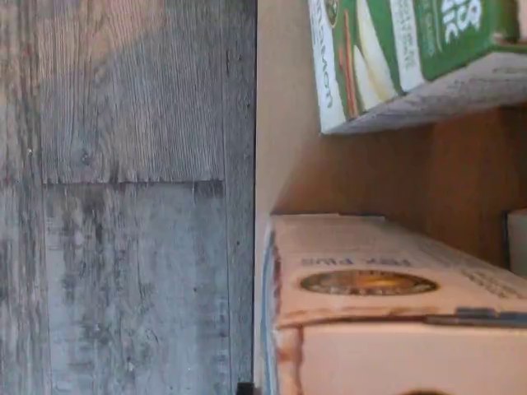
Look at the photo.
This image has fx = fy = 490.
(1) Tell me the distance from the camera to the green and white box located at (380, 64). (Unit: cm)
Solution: 14.6 centimetres, roughly.
